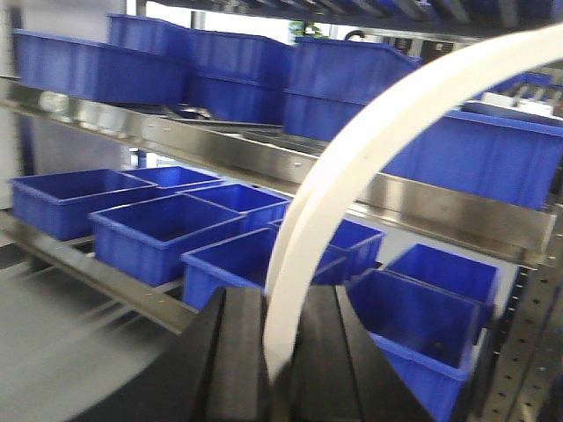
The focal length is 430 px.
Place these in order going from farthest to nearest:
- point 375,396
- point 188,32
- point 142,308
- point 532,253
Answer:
point 188,32
point 142,308
point 532,253
point 375,396

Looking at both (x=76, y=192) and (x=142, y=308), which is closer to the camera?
(x=142, y=308)

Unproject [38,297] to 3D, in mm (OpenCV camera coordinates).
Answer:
(-1007, 463, 1915)

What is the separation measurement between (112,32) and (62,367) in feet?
4.033

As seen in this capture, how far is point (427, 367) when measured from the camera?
103.1cm

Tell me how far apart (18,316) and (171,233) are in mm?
682

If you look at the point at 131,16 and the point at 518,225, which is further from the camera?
the point at 131,16

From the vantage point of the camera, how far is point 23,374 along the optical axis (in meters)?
1.498

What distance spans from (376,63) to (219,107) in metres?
0.849

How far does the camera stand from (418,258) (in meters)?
1.950

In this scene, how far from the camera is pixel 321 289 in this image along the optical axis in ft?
0.357

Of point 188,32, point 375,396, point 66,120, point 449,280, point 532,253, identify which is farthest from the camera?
point 449,280

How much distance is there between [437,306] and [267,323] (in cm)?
152.8

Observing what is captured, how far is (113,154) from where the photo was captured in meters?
2.412

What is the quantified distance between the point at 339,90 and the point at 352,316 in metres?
0.975

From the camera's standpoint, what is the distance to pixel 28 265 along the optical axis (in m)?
2.124

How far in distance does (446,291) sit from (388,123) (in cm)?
152.9

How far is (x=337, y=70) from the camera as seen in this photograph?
41.43 inches

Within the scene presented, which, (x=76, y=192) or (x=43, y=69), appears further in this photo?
(x=76, y=192)

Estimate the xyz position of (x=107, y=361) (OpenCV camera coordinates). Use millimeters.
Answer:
(-584, 616, 1587)

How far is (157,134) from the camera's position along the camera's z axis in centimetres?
105.5

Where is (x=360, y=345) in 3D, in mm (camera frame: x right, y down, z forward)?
(18, 30, 86)

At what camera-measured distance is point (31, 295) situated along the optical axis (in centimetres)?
191.8
